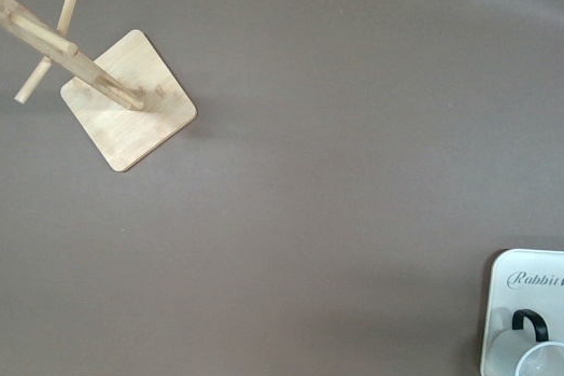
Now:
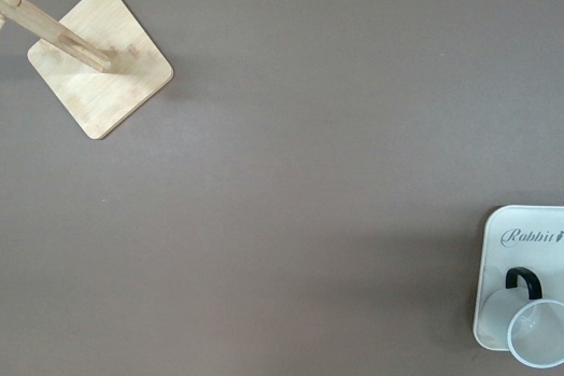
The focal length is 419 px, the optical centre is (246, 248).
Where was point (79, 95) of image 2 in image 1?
[106, 130]
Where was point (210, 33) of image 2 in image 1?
[233, 78]
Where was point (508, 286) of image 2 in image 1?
[515, 327]
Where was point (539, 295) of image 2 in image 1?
[546, 338]
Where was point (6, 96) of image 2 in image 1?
[37, 128]
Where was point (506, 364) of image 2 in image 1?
out of view
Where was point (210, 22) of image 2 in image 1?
[233, 67]
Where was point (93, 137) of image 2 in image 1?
[116, 169]
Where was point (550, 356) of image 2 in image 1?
out of view
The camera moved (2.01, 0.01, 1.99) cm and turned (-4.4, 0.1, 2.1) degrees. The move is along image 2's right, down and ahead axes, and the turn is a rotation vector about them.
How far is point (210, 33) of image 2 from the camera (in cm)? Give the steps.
Same point in image 1: (233, 78)
Lens distortion: small
Without the rotation = (233, 78) rotated by (4.4, -0.1, -2.1) degrees = (225, 40)
Parallax in x = 225 - 210 = 15 px
Pixels from centre = 225 - 246 = -21 px
Depth = (focal length * move right - pixels from centre * move ahead) / parallax = (419 * 2.01 - (-21) * 1.99) / 15 = (842.19 - (-41.79)) / 15 = 883.98 / 15 = 58.9 cm
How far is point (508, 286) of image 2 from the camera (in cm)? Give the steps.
Same point in image 1: (515, 327)
Lens distortion: small
Without the rotation = (515, 327) rotated by (4.4, -0.1, -2.1) degrees = (513, 284)
Parallax in x = 513 - 508 = 5 px, too small to triangulate
Depth by eye ~ 61.3 cm
